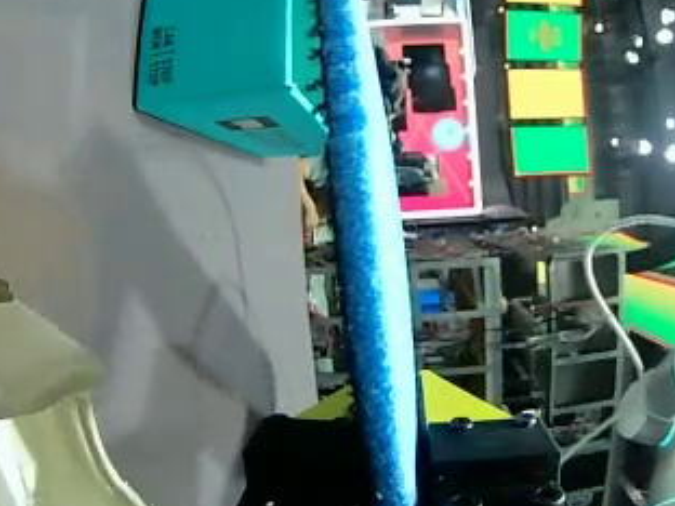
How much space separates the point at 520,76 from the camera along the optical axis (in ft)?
20.29

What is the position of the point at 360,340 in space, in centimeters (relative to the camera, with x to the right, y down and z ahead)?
(0.3, 1.1, 5.9)

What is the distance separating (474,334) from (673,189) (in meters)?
4.63

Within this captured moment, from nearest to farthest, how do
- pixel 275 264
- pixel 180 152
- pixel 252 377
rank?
pixel 180 152 → pixel 252 377 → pixel 275 264

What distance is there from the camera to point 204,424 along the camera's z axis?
45.7cm

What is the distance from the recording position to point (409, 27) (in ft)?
20.60

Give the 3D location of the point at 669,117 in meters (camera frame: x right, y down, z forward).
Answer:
(4.405, -1.771, 4.767)

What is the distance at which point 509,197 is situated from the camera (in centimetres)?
648.1

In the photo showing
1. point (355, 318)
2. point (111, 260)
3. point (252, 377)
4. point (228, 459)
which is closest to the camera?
point (355, 318)

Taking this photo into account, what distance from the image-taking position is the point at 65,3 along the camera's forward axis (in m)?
0.24

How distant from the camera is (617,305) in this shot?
215.5cm

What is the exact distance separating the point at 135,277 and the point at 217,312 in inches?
6.85

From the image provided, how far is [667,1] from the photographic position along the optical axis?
425.9 cm

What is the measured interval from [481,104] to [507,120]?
1.502 feet

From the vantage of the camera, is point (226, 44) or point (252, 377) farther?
point (252, 377)

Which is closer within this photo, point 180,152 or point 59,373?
point 59,373

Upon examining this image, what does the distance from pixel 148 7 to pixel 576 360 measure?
8.273 feet

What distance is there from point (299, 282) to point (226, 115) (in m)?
0.55

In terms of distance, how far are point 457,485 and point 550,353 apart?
99.43 inches

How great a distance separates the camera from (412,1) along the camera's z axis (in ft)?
20.27

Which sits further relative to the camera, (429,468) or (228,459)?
(228,459)

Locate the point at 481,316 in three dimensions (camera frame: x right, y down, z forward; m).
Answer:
(0.749, 0.347, 2.328)

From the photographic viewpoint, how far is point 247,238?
25.35 inches
